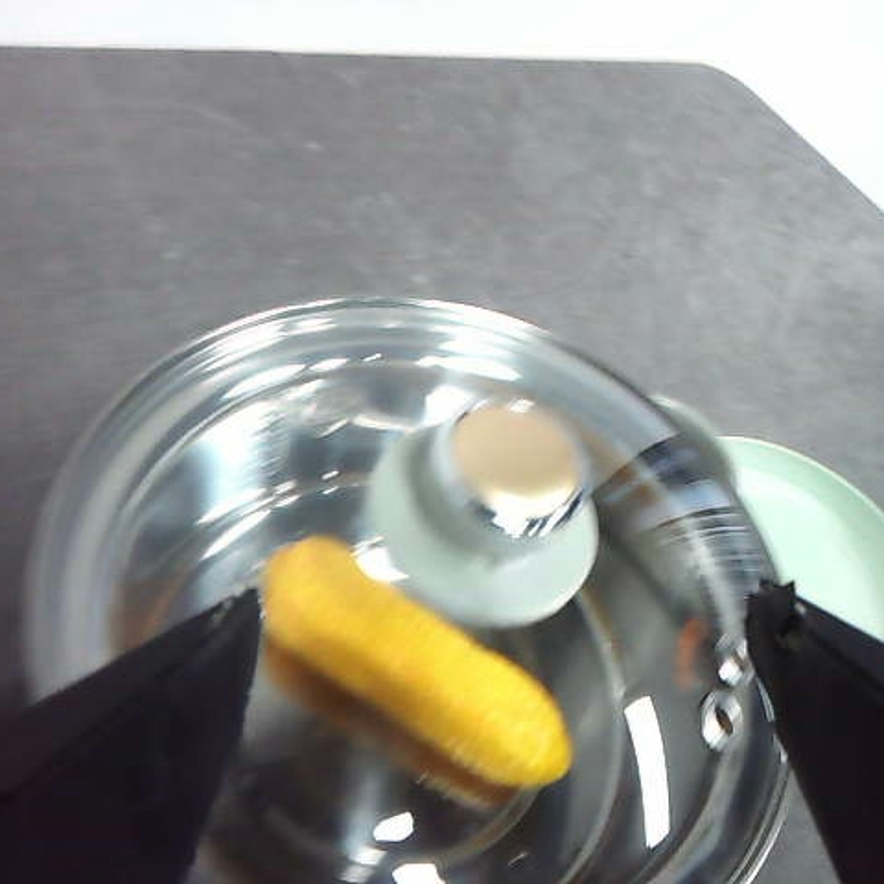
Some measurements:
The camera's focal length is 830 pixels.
Which side of the corn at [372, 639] do I put my fingers on to slide it farther from the gripper, left or right, in the camera view?
right
After a quarter turn clockwise of the image, which of the lid or the corn lies closer to the right edge?
the lid
